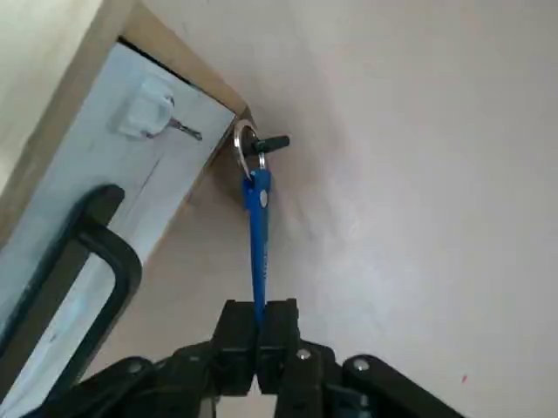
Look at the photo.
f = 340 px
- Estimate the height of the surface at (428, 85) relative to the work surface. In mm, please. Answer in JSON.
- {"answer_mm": 0}
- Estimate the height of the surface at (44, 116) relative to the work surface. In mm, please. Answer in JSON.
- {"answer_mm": 206}
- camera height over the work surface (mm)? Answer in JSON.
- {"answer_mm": 293}
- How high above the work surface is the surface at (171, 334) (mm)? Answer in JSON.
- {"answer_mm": 0}
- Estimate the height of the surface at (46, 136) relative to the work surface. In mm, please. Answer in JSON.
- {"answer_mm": 203}
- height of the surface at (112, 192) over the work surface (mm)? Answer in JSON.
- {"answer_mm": 156}
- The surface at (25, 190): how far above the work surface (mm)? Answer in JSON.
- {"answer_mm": 201}
